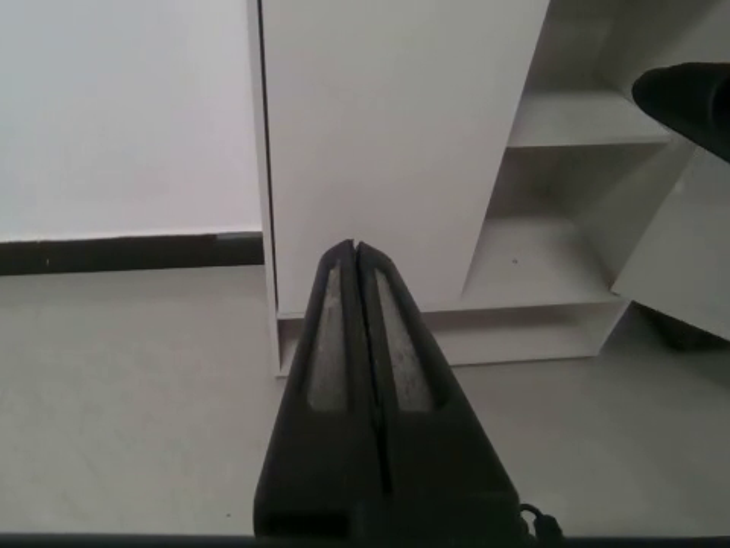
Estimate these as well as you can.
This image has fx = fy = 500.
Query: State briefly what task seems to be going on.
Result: Possibly opening or closing a cabinet
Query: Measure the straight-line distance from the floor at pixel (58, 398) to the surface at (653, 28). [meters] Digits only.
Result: 0.817
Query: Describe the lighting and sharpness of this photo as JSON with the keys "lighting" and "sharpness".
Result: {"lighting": "dim indoor", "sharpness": "slightly soft"}
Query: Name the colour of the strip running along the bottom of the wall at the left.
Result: Black
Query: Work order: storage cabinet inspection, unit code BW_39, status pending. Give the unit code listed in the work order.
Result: BW_39
